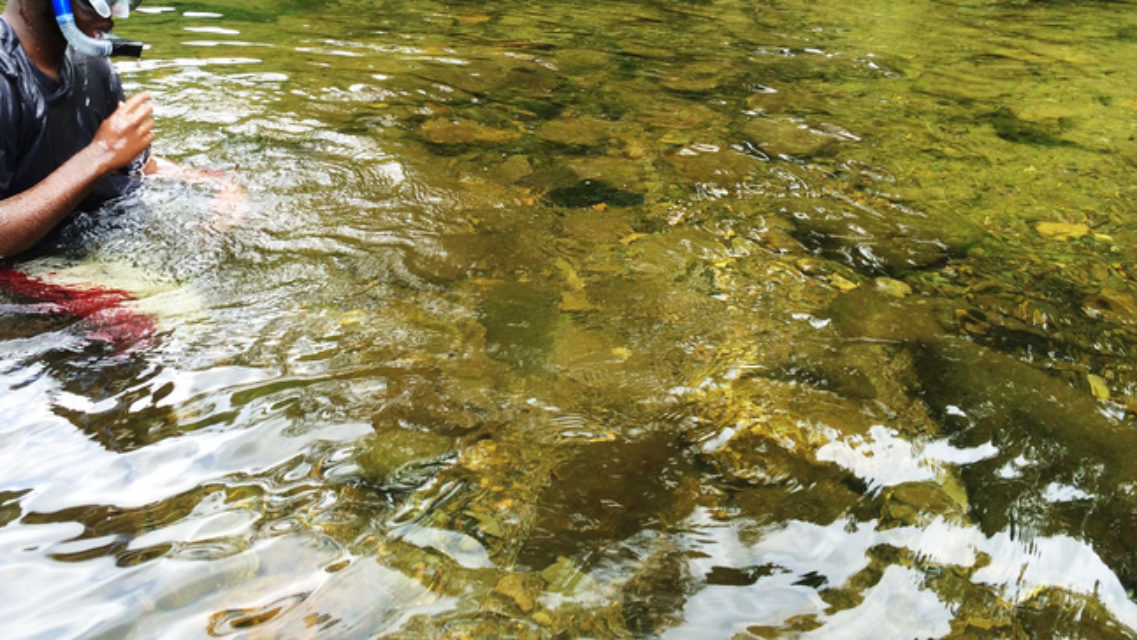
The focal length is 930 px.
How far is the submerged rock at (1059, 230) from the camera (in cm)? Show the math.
Edge pixels: (1035, 228), (1089, 232)
Real span ≈ 21.6 cm
Span in the image = √((1089 - 1035)² + (232 - 228)²) = 54 px
Distance from the camera = focal length · real span / span in the image = 930 · 21.6 / 54 = 372.0 cm
